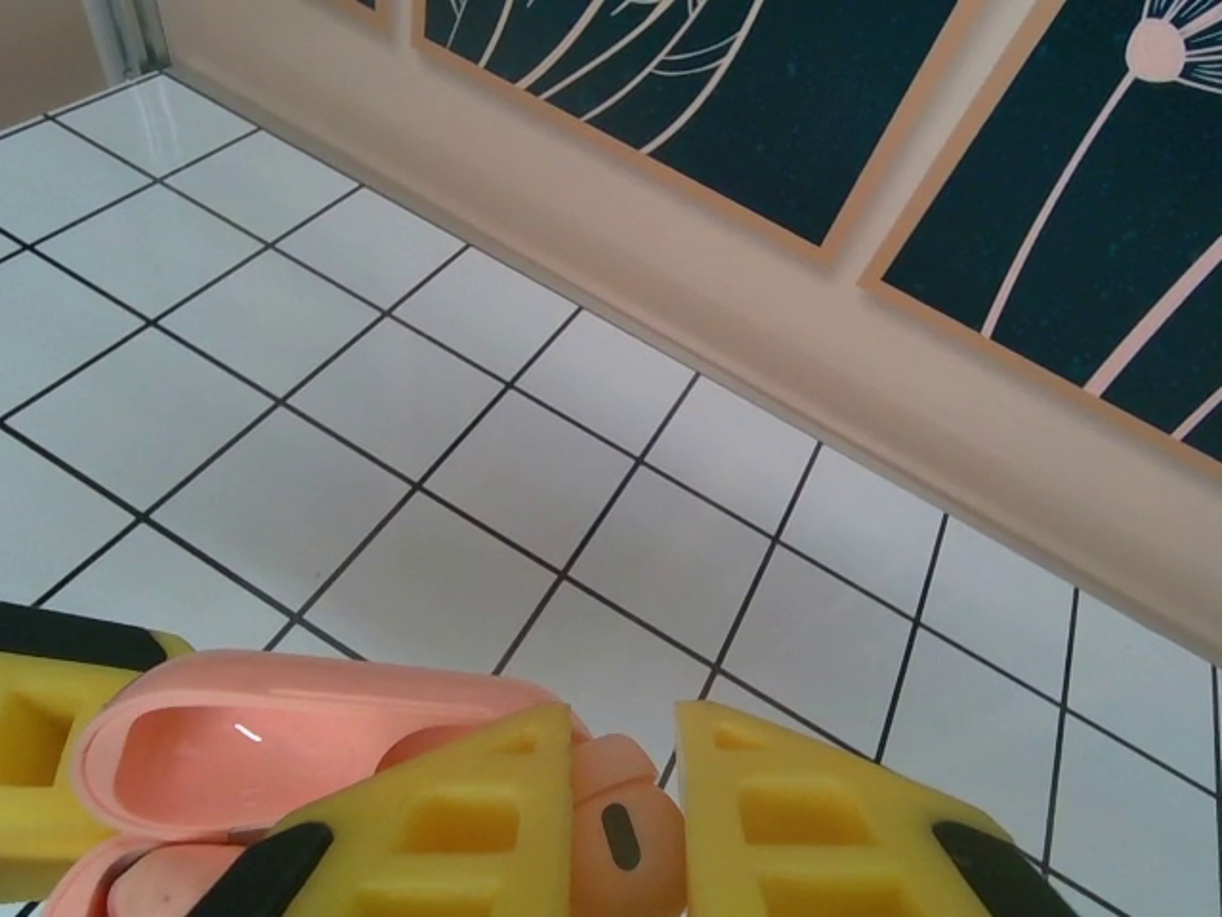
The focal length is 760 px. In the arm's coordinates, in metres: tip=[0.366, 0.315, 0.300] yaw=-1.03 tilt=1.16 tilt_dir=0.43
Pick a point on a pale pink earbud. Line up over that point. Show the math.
Pale pink earbud: at (615, 837)
Spot straight below the gripper: (627, 744)
Error right in the image ≈ -0.003 m
Error up in the image ≈ -0.013 m
Image right, in the arm's axes = (cos(yaw), sin(yaw)) = (cos(-1.03), sin(-1.03)) = (0.515, -0.857)
Image up, in the arm's axes = (-sin(yaw), cos(yaw)) = (0.857, 0.515)
Move = error right · image right + error up · image up = -0.003 · (0.515, -0.857) + (-0.013) · (0.857, 0.515) = (-0.013, -0.004) m
Target = tip + move = (0.366, 0.315) + (-0.013, -0.004) = (0.353, 0.311) m
Length of the move = √((-0.013)² + (-0.004)²) = 0.014 m
Lined up before the move (within 0.02 m)? 0.014 < 0.02, so yes
